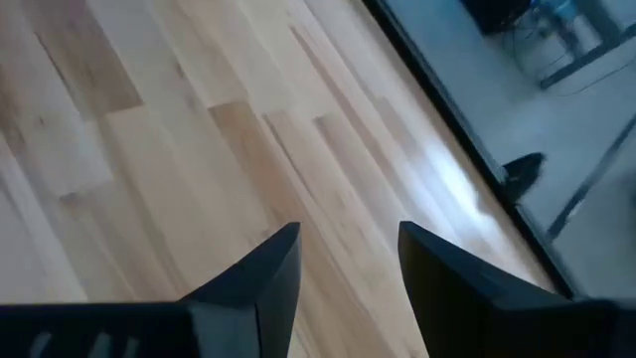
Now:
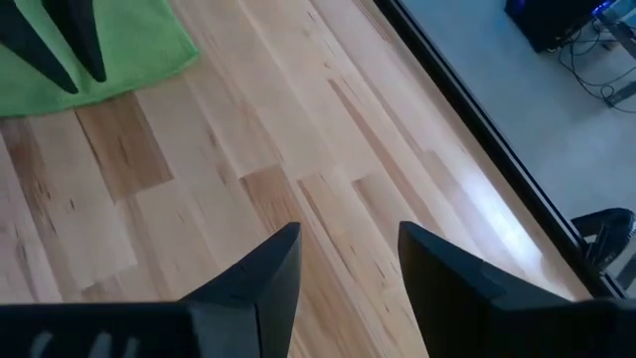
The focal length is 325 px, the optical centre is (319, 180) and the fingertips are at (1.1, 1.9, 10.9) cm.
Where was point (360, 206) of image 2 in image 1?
[320, 141]
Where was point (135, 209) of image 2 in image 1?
[107, 130]
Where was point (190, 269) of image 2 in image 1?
[165, 188]
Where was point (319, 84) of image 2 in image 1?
[282, 31]
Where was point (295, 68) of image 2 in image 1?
[259, 14]
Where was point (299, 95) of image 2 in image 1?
[263, 39]
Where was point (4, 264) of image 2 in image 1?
out of view
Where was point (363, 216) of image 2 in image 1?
[324, 150]
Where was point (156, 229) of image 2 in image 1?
[129, 149]
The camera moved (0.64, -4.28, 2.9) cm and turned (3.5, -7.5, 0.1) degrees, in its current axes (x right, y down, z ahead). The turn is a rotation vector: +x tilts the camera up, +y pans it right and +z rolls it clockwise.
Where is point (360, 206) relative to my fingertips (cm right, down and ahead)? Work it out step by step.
Same point in image 1: (320, 141)
Lens distortion: small
Corrected for the turn = (320, 141) rotated by (-3.5, 7.5, -0.1) degrees = (363, 161)
Shift in y = 161 - 206 = -45 px
Pixels from centre = 161 - 180 = -19 px
Depth = (focal length * move down - pixels from centre * move ahead) / shift = (325 * (-4.28) - (-19) * 2.9) / (-45) = (-1391 - (-55.1)) / (-45) = -1335.9 / (-45) = 29.7 cm
Right of the camera = (x - centre x) * depth / focal length = (360 - 319) * 29.7 / 325 = 3.7 cm
Down from the camera = (y - centre y) * depth / focal length = (206 - 180) * 29.7 / 325 = 2.4 cm
Offset = (right, down, depth) - fingertips = (3.7, 2.4, 29.7) - (1.1, 1.9, 10.9) = (2.6, 0.5, 18.8) cm
Between the fingers? no
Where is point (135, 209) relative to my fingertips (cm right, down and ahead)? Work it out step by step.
Same point in image 1: (107, 130)
Lens distortion: small
Corrected for the turn = (107, 130) rotated by (-3.5, 7.5, -0.1) degrees = (164, 153)
Shift in y = 153 - 209 = -56 px
Pixels from centre = 153 - 180 = -27 px
Depth = (focal length * move down - pixels from centre * move ahead) / shift = (325 * (-4.28) - (-27) * 2.9) / (-56) = (-1391 - (-78.3)) / (-56) = -1312.7 / (-56) = 23.4 cm
Right of the camera ~ -13.4 cm
Down from the camera ~ 2.1 cm
Offset = (right, down, depth) - fingertips = (-13.4, 2.1, 23.4) - (1.1, 1.9, 10.9) = (-14.5, 0.2, 12.5) cm
Between the fingers? no
